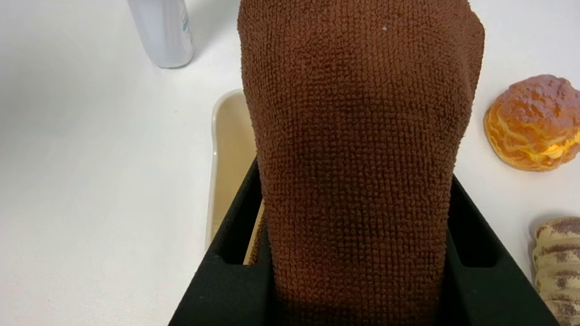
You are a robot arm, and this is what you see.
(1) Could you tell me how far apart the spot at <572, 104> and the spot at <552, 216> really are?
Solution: 9.7 cm
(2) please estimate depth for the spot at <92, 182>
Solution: 26.9 cm
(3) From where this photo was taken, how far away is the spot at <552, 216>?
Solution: 30.1 cm
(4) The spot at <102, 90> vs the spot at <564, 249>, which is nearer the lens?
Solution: the spot at <564, 249>
